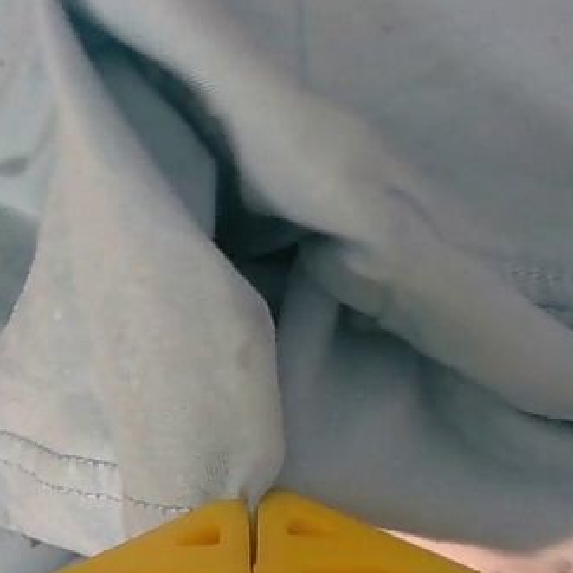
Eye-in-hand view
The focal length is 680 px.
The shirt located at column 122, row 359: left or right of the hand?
left
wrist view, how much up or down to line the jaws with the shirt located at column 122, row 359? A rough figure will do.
up by 0.01 m
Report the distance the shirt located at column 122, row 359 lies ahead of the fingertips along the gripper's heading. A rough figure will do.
about 0.03 m
